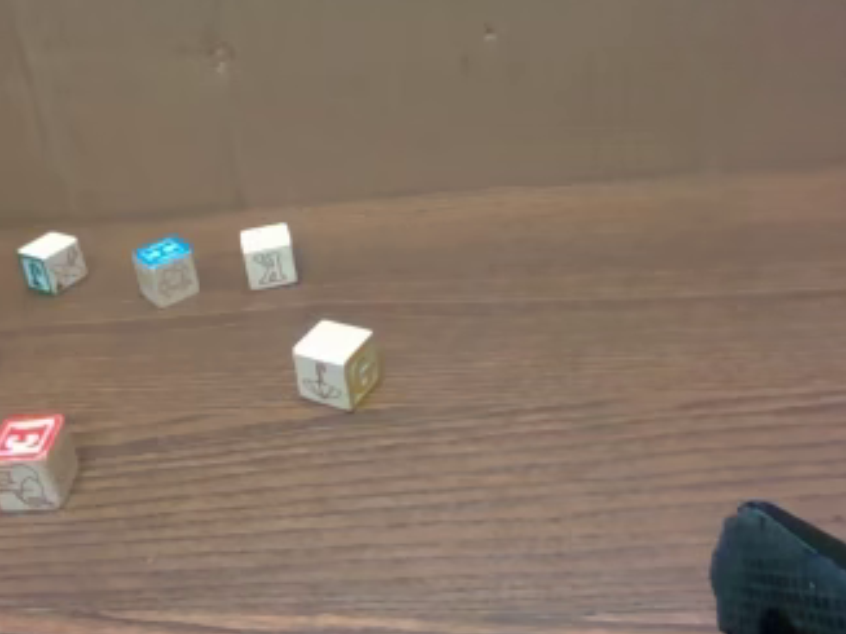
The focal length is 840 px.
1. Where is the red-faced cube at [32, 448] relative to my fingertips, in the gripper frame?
0.126 m to the left, then 0.168 m down, then 0.224 m forward
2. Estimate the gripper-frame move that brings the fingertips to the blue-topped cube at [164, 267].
0.097 m to the left, then 0.164 m down, then 0.393 m forward
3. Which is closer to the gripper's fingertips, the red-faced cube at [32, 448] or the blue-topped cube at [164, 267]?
the red-faced cube
